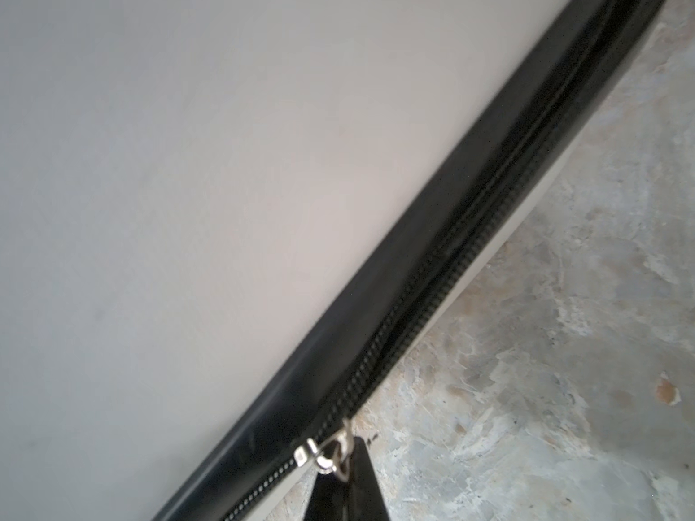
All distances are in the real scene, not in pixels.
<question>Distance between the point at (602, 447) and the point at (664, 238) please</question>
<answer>Around 95 mm, point to point.</answer>
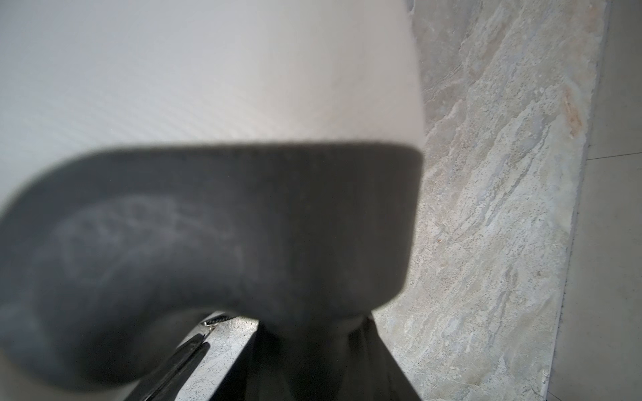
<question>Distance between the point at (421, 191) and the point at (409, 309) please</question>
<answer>Around 132 mm, point to point.</answer>
